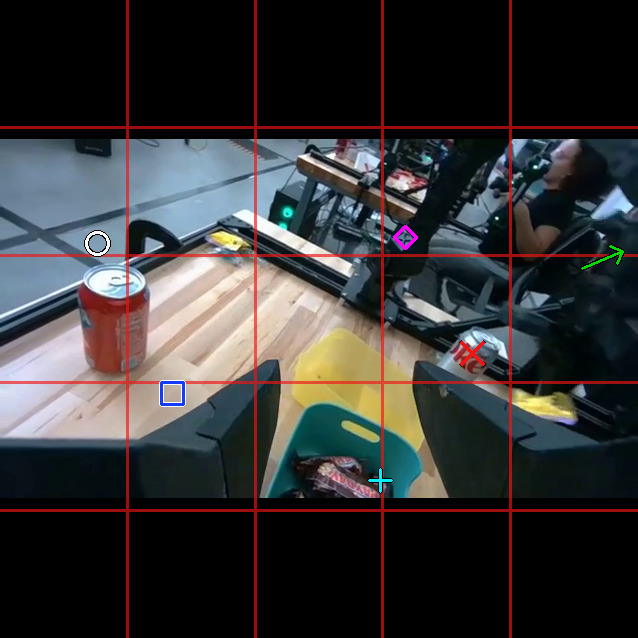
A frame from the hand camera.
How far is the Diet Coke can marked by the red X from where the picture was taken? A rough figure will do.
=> 532 mm.
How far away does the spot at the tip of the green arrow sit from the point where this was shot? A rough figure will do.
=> 309 mm.
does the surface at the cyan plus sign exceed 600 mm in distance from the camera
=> Nope.
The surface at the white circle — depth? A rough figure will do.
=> 1920 mm.
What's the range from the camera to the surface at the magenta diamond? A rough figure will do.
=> 593 mm.
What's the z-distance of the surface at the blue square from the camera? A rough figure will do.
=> 399 mm.
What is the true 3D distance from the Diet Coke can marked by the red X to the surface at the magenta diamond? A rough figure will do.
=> 236 mm.
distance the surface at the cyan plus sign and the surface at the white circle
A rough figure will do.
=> 2195 mm.
